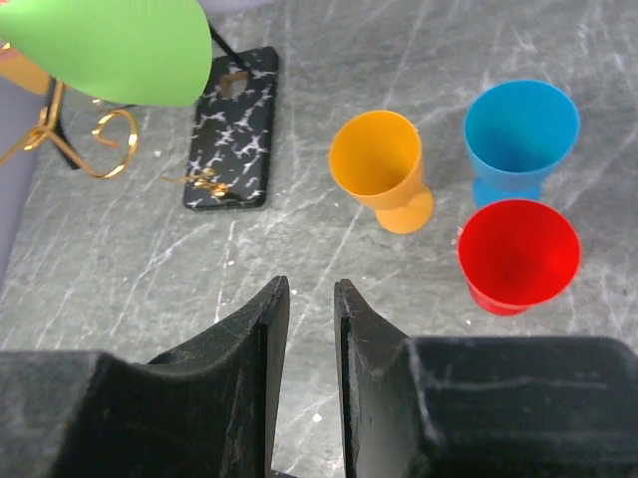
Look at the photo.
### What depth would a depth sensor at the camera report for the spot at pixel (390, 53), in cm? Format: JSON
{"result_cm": 55.8}

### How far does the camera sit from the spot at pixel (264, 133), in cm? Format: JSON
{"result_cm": 58.0}

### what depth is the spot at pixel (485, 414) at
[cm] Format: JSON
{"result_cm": 3.1}

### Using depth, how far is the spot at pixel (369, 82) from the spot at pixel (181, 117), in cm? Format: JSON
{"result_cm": 33.2}

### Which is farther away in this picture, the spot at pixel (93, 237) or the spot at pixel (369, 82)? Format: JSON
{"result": "spot at pixel (93, 237)"}

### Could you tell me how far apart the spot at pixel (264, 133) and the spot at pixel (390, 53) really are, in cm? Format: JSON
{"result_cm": 21.5}

